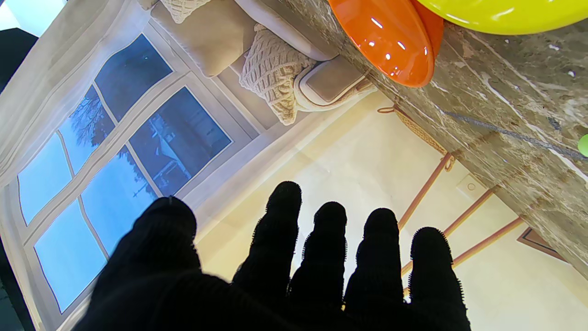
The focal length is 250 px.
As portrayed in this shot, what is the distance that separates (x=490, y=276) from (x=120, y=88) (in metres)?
0.943

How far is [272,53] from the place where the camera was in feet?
2.045

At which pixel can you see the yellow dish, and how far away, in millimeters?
[500,13], 119 millimeters

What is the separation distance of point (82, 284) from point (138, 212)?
22.4cm

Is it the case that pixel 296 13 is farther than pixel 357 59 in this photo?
Yes

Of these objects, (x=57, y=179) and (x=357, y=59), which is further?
(x=57, y=179)

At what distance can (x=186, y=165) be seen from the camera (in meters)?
0.580

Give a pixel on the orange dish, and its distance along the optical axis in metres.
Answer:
(391, 41), 0.258 metres

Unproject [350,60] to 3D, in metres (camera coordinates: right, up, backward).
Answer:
(0.113, 0.231, -0.532)

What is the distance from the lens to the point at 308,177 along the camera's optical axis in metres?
0.514

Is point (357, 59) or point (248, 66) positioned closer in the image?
point (357, 59)

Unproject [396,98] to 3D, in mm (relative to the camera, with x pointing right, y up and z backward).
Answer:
(190, 137, -480)

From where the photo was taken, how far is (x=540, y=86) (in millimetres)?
193

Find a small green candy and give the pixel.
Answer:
(583, 145)

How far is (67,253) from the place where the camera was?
2.056 feet

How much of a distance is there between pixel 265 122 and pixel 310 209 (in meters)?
0.222

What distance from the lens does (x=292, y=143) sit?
0.538m

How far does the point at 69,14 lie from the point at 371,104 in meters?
0.917

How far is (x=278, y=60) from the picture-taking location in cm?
61.0

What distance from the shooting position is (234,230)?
51.5 cm
